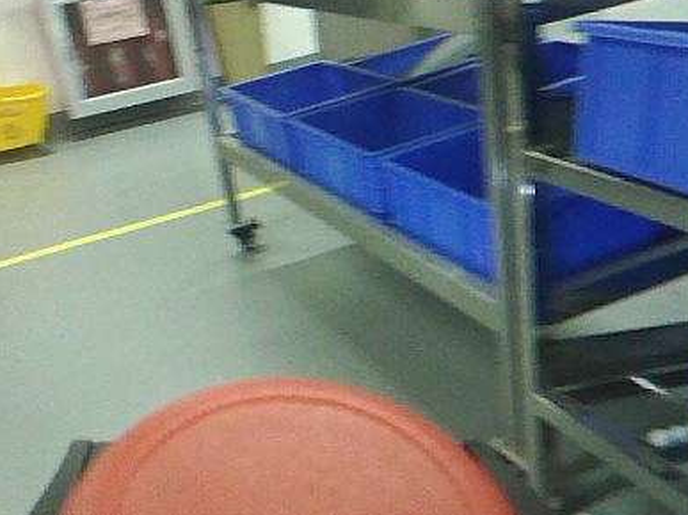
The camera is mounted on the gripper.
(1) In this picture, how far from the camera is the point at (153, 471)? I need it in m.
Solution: Around 0.085 m.
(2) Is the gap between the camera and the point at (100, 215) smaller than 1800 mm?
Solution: No.
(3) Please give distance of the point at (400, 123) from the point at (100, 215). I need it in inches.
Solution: Around 59.7 in.
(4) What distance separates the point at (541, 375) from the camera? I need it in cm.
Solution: Around 142.5 cm.
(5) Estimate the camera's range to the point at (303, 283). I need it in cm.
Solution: Around 257.9 cm.
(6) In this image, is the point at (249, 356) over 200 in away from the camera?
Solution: No.
